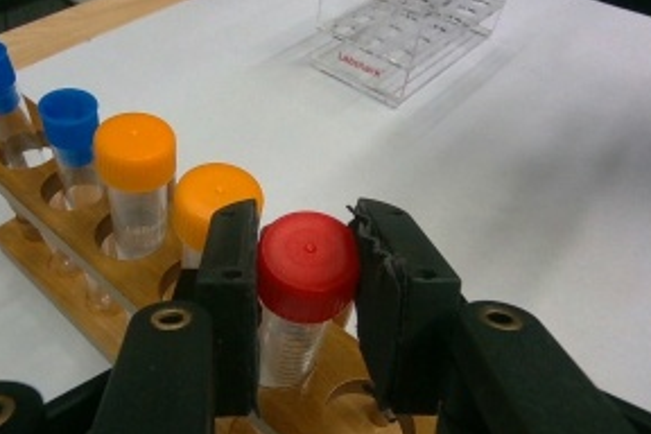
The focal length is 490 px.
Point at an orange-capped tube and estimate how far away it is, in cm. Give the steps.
Position in the image: (215, 186)
Endpoints: (177, 232), (247, 171)
Size in the image = sqrt((247 - 177)^2 + (232 - 171)^2) = 93 px
Physical size: about 2.2 cm
Depth = focal length * physical size / size in the image = 490 * 2.2 / 93 = 11.6 cm
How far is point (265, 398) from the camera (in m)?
0.12
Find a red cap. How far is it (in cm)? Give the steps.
Position in the image: (308, 263)
Endpoints: (308, 213), (308, 322)
Size in the image = 322 - 213 = 109 px
Physical size: about 2.0 cm
Depth = focal length * physical size / size in the image = 490 * 2.0 / 109 = 9.0 cm
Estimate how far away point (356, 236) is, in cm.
9.1
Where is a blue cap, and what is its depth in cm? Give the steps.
Position in the image: (68, 107)
Endpoints: (68, 89), (68, 163)
Size in the image = 163 - 89 = 74 px
Physical size: about 2.2 cm
Depth = focal length * physical size / size in the image = 490 * 2.2 / 74 = 14.6 cm
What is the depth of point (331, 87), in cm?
36.8
